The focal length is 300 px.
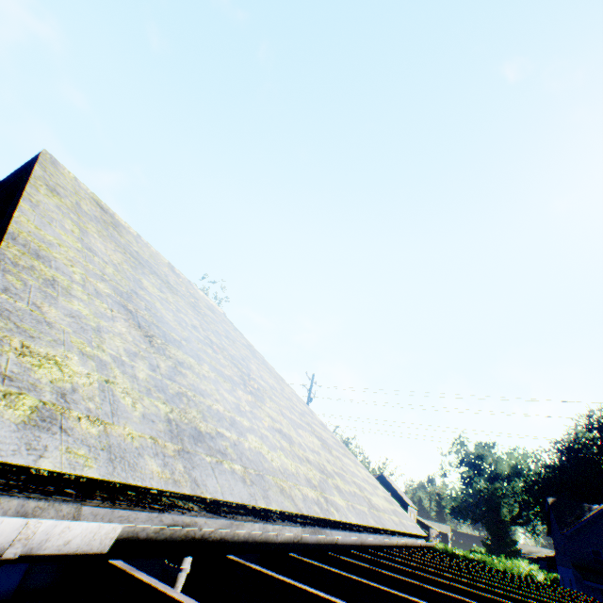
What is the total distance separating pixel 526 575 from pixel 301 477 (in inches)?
1365

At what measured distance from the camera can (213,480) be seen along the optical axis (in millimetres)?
1831

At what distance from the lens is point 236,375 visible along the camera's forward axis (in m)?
4.42

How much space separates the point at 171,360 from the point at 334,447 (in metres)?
5.50

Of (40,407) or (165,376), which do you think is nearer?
(40,407)

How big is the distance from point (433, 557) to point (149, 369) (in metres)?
7.09

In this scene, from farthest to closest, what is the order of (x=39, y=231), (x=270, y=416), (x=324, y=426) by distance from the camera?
1. (x=324, y=426)
2. (x=270, y=416)
3. (x=39, y=231)

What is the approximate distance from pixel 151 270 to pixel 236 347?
89.0 inches

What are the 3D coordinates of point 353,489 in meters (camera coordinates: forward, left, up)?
(5.06, -0.88, -3.15)

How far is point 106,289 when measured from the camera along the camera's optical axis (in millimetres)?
2814

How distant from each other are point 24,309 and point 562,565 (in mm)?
61776

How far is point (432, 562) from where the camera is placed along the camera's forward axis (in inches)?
191

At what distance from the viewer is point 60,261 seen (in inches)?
96.6

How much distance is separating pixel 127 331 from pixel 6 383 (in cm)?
134

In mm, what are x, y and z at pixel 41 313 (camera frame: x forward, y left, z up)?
(1706, 1469, -67)

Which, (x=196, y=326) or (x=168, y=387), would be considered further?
(x=196, y=326)

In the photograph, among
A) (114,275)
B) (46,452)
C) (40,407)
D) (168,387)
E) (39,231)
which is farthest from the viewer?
(114,275)

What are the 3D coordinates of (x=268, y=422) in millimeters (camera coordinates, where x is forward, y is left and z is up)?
(3867, 429, -1553)

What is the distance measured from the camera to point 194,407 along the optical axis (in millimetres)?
2404

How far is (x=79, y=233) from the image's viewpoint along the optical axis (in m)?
3.48

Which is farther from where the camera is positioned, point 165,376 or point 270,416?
point 270,416

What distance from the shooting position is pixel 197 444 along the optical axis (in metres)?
2.00

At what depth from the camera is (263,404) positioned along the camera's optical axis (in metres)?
4.41
